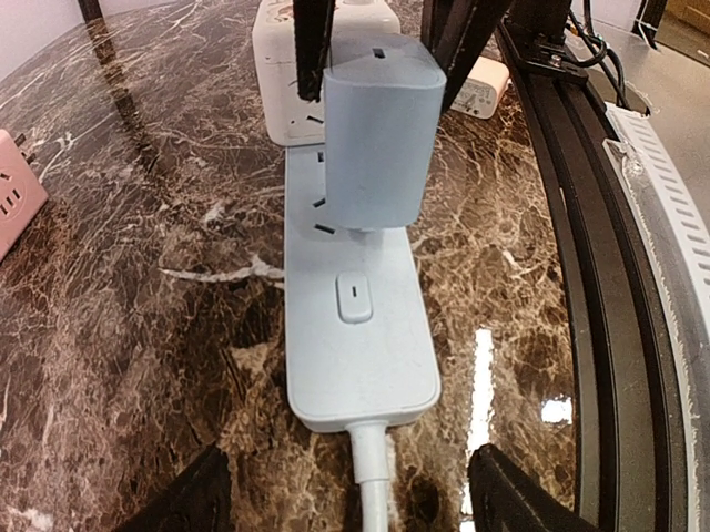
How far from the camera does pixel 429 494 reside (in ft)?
0.350

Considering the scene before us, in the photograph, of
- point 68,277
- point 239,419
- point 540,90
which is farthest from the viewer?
point 540,90

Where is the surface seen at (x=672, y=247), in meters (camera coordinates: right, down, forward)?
(0.183, -0.011, 0.158)

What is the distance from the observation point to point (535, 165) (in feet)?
0.654

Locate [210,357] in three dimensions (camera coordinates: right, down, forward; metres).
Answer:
(-0.052, 0.034, 0.136)

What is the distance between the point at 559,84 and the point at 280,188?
258mm

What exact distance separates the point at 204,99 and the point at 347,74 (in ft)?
0.727

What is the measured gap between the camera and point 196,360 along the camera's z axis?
13.5cm

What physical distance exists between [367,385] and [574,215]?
5.93 inches

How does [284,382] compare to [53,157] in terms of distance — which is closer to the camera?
[284,382]

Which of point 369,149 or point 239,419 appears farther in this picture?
point 239,419

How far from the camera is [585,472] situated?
0.105 meters

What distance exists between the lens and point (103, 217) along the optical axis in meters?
0.181

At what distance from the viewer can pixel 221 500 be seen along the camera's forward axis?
0.237 ft

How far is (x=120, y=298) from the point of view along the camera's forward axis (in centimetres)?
15.1

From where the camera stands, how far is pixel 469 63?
0.075 m

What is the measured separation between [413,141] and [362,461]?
0.086m

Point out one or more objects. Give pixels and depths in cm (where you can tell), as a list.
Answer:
- pink cube socket (17, 200): 16.6 cm
- black rail (577, 278): 15.4 cm
- plug (377, 133): 7.9 cm
- cord (368, 467)
- power strip (355, 371): 10.5 cm
- white block (279, 90): 13.7 cm
